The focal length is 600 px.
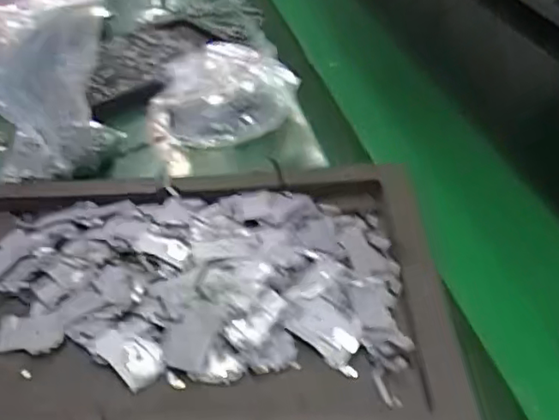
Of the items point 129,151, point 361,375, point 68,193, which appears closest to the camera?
point 361,375

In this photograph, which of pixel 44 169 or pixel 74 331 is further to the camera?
pixel 44 169

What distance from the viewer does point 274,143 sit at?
25.39 inches

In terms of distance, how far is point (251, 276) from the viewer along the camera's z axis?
42.6 centimetres

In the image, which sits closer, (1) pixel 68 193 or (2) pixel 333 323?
(2) pixel 333 323

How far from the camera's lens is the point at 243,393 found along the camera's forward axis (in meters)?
0.369

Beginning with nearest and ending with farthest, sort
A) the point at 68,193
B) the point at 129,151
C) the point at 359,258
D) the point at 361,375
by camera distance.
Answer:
the point at 361,375, the point at 359,258, the point at 68,193, the point at 129,151

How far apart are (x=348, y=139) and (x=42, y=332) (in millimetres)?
624

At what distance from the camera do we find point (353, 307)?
415 millimetres

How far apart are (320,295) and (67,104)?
1.072 feet

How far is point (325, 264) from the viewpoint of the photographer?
44.1cm

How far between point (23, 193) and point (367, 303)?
0.330 metres

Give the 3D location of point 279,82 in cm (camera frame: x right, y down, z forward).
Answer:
(-0.2, -12.9, 63.3)

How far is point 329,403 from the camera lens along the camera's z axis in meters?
0.358

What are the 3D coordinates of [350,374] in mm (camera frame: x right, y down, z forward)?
(45, 106, 381)

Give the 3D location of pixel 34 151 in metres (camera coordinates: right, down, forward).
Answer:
(-0.239, -0.056, 0.574)

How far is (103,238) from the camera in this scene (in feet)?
1.558

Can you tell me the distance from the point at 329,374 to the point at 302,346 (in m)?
0.026

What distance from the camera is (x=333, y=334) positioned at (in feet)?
1.303

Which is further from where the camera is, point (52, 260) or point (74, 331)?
point (52, 260)

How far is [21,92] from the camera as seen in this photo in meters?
0.536

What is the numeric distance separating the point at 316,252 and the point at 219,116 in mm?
244

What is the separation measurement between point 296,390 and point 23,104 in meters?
0.364
